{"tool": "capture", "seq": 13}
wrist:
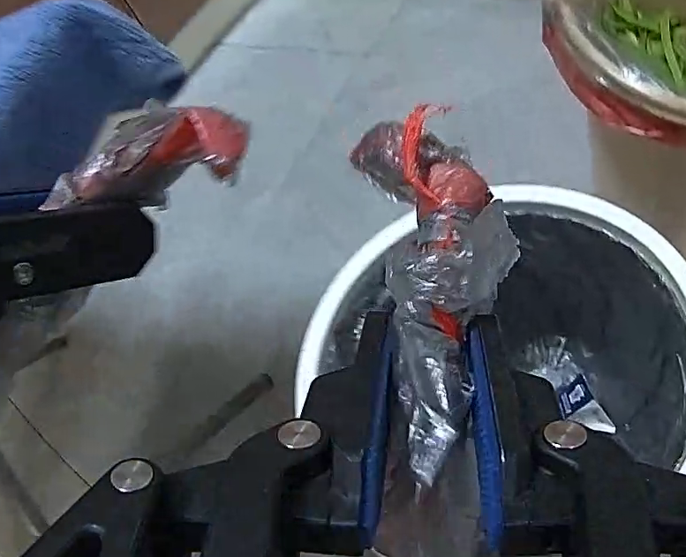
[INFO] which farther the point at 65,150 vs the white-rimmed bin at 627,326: The white-rimmed bin at 627,326
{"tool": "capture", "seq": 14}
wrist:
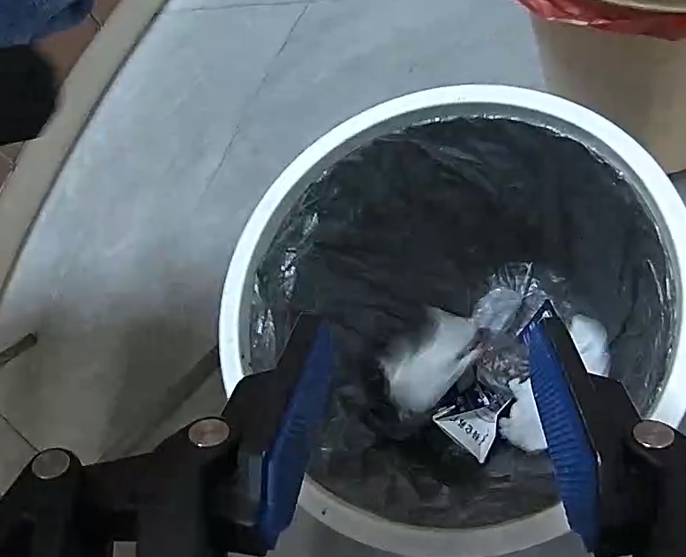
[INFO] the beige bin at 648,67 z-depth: 33.0 cm
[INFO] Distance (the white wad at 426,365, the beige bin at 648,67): 27.9 cm
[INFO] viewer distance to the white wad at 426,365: 40.1 cm
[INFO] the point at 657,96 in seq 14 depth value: 36.3 cm
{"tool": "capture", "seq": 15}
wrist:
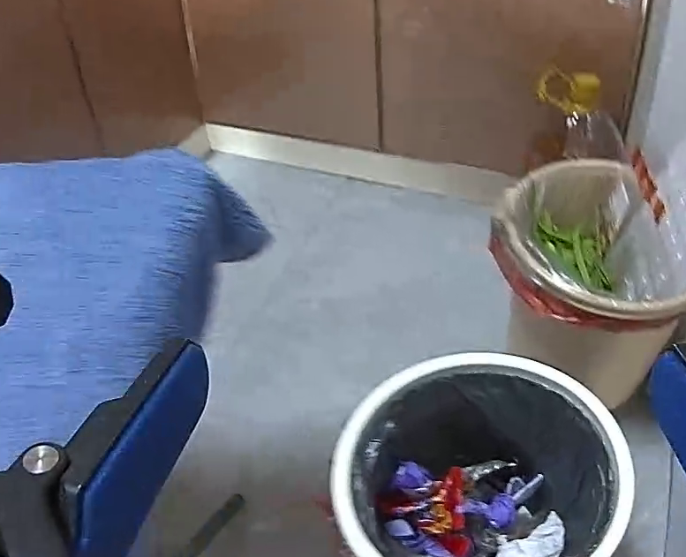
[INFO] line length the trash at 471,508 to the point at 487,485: 6.5 cm
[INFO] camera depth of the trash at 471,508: 47.9 cm
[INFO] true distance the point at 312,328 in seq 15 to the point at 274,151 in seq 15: 48.1 cm
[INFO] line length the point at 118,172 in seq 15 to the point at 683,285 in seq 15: 56.5 cm
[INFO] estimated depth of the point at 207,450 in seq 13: 62.3 cm
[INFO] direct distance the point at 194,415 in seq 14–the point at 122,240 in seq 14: 29.0 cm
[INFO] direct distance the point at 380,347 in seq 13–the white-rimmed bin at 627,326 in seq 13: 30.8 cm
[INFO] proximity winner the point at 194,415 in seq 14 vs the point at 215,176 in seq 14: The point at 194,415 in seq 14
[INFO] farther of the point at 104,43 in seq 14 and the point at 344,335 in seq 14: The point at 104,43 in seq 14
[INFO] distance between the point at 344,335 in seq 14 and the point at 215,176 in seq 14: 42.9 cm
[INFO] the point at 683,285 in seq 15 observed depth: 51.2 cm
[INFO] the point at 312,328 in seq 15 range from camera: 88.7 cm
